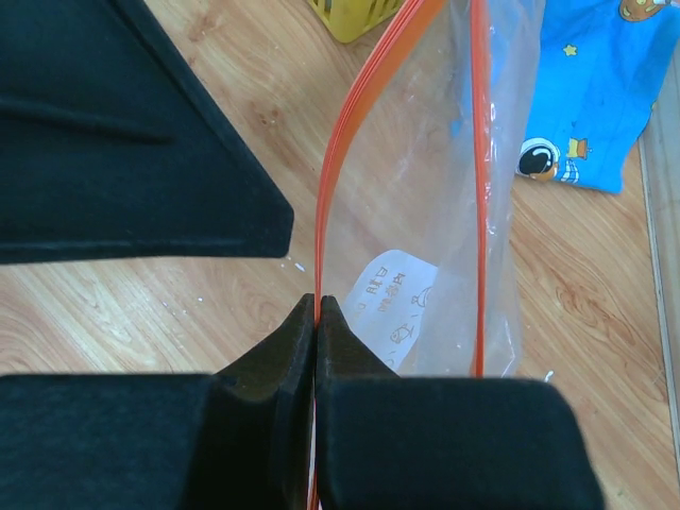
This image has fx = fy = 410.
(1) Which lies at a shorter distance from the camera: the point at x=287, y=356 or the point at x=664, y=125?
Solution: The point at x=287, y=356
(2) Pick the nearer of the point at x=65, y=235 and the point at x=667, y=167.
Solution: The point at x=65, y=235
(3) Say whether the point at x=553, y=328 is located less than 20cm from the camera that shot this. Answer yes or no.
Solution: No
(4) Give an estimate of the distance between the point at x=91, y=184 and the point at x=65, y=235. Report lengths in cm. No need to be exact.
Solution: 1cm
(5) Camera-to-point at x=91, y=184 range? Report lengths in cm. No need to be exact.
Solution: 7cm
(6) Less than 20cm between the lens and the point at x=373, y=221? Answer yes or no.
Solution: No
